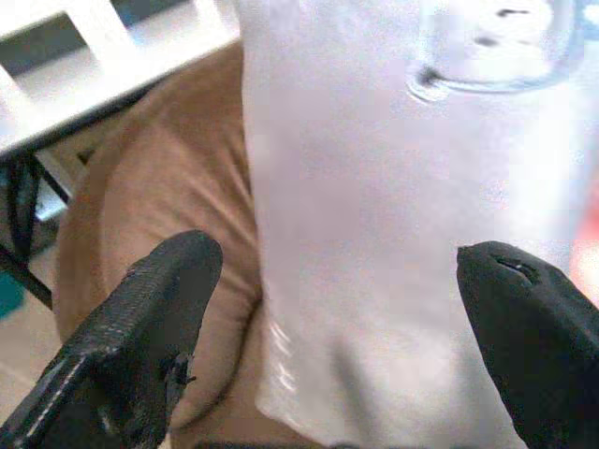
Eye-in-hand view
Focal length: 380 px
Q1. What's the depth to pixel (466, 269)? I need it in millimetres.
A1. 101

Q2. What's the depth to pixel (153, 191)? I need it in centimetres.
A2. 54.4

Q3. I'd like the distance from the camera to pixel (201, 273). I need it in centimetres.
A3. 8.9

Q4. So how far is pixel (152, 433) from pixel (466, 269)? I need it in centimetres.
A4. 8.1

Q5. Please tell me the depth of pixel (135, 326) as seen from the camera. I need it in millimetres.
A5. 62

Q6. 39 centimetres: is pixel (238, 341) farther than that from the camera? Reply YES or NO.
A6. YES.

